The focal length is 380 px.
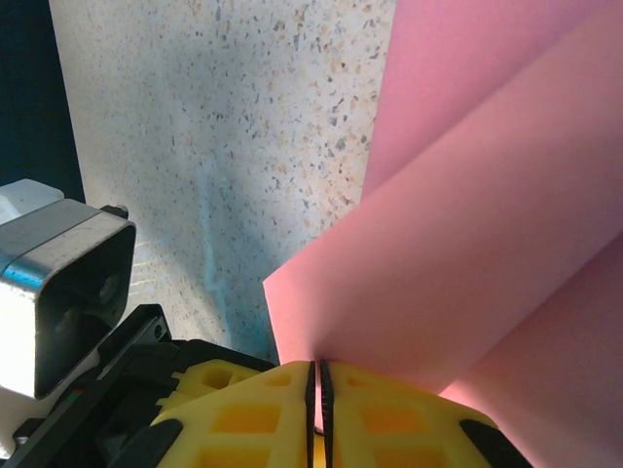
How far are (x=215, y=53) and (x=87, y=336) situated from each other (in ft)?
0.386

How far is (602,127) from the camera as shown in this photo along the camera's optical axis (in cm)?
5.7

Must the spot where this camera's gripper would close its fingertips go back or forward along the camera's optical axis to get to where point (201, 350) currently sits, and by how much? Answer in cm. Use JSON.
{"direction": "forward", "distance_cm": 5.8}

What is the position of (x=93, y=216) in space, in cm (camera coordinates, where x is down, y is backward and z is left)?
(-0.6, -11.2, 6.5)

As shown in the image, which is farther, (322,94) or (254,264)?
(254,264)

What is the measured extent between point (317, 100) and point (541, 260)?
7.5 centimetres

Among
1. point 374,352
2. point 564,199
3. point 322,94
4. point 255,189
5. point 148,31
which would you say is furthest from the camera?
point 148,31

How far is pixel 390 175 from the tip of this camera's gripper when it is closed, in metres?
0.053

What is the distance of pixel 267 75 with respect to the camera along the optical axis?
131mm

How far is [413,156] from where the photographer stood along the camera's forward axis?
0.281 feet

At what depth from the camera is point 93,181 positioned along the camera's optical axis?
461 mm

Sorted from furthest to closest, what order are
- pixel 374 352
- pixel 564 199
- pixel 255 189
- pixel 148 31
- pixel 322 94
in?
pixel 148 31 → pixel 255 189 → pixel 322 94 → pixel 374 352 → pixel 564 199

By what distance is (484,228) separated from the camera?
0.071m

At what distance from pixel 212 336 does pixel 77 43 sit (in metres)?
0.342

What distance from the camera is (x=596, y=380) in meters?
0.067

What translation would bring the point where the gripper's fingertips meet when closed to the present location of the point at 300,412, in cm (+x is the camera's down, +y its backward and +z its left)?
(-0.5, 2.8, 0.4)

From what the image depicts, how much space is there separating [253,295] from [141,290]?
23.7 cm

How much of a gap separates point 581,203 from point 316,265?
0.053m

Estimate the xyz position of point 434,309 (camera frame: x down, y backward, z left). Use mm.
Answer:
(15, -81, -26)

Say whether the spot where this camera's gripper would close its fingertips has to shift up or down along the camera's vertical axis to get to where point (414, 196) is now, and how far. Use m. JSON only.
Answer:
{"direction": "up", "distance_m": 0.043}

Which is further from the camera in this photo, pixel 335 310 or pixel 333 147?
pixel 333 147

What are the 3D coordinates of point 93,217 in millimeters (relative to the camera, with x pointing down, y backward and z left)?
(-6, -111, 64)

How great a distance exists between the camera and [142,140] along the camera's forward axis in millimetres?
263

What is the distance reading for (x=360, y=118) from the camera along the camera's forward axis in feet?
0.333

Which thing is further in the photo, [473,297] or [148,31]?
[148,31]

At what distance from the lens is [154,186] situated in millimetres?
264

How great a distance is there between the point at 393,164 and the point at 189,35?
13.4 centimetres
